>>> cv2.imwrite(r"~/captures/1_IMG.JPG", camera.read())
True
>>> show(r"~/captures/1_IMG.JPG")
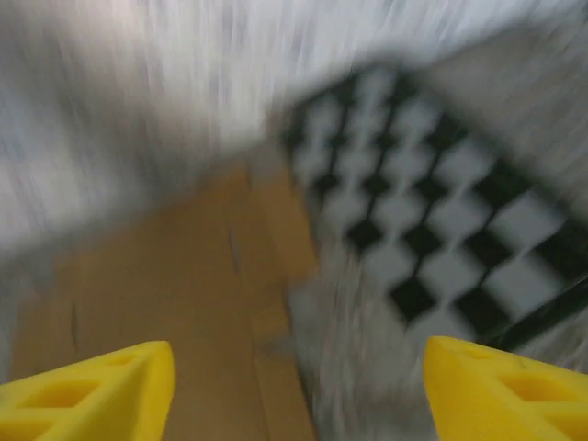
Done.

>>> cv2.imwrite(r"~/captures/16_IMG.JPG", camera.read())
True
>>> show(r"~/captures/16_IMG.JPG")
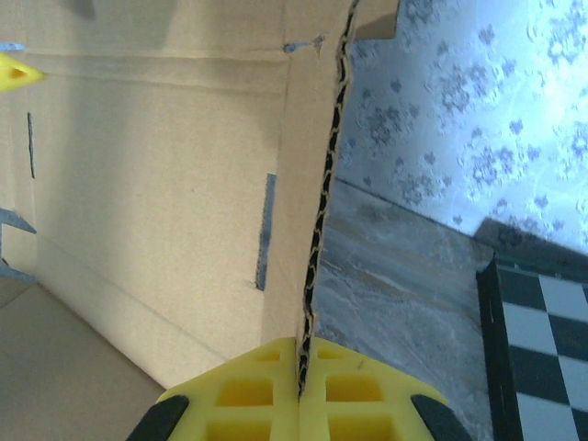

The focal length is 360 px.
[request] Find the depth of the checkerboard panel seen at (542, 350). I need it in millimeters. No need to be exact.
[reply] 297
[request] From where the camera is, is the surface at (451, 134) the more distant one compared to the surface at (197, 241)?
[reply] Yes
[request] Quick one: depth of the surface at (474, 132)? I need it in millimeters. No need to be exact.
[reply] 346
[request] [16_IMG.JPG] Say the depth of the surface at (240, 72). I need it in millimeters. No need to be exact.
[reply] 162
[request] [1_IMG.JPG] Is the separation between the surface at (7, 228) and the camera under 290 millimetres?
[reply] No
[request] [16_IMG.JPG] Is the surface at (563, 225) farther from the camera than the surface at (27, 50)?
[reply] Yes
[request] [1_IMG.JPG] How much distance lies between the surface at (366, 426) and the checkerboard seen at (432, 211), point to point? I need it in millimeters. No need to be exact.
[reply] 214
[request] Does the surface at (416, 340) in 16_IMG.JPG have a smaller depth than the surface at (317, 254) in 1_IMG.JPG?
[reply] Yes
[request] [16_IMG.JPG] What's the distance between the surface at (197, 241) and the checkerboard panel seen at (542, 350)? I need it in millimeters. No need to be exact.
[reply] 295
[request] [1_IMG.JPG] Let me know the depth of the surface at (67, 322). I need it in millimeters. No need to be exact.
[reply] 534
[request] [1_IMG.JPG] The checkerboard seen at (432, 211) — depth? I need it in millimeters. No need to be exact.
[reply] 352
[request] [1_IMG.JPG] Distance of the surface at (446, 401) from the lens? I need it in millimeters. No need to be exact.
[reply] 82
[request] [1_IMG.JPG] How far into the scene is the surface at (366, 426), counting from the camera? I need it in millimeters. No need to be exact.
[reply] 335
